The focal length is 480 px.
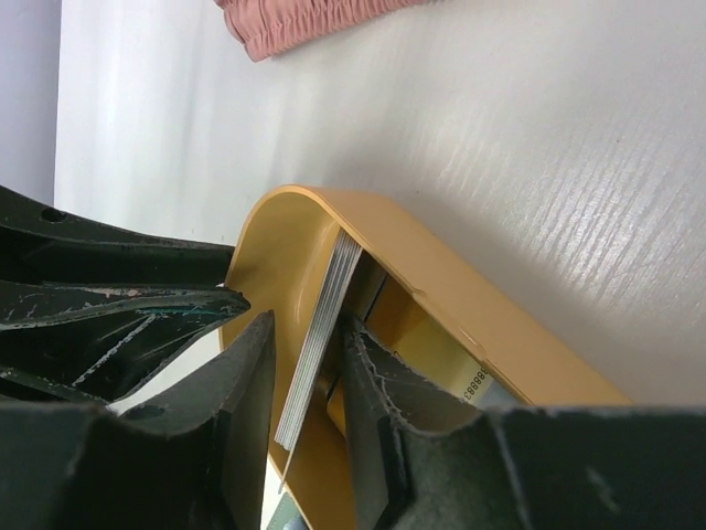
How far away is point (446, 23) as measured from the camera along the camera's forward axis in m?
0.166

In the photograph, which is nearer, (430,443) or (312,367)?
(430,443)

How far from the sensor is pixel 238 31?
0.723 feet

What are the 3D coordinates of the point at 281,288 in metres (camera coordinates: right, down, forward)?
(-0.032, 0.011, 0.210)

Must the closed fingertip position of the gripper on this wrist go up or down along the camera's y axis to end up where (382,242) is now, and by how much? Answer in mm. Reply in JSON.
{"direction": "up", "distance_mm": 24}

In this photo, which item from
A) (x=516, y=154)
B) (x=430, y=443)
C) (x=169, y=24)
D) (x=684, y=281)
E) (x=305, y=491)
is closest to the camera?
(x=430, y=443)

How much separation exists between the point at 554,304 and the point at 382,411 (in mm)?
90

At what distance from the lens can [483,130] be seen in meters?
0.159

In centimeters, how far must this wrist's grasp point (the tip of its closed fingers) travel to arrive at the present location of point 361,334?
3.2

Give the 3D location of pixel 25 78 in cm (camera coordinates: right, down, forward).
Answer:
(-42.4, -24.1, 57.8)

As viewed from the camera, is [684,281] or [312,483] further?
[312,483]

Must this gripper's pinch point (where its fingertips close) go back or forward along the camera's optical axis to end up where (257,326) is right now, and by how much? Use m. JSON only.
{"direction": "back", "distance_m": 0.023}

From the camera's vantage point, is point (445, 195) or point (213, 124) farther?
point (213, 124)

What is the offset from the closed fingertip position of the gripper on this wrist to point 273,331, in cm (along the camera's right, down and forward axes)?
(-0.7, 0.1, -1.9)

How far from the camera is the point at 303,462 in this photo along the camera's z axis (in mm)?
181

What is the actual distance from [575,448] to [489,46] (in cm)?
14.9

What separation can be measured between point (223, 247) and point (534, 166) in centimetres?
12.2

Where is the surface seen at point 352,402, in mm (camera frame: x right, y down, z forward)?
(0, 29, 99)

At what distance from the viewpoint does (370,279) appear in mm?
180

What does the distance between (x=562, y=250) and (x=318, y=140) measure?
11.9 cm

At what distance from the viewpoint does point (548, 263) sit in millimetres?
146

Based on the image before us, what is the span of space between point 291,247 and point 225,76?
0.452 ft

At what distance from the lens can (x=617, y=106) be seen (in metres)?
0.131

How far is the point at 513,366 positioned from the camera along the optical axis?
0.113 m

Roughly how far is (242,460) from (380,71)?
15.9 centimetres

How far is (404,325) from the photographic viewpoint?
0.176m

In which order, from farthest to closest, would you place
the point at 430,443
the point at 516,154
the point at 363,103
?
the point at 363,103, the point at 516,154, the point at 430,443
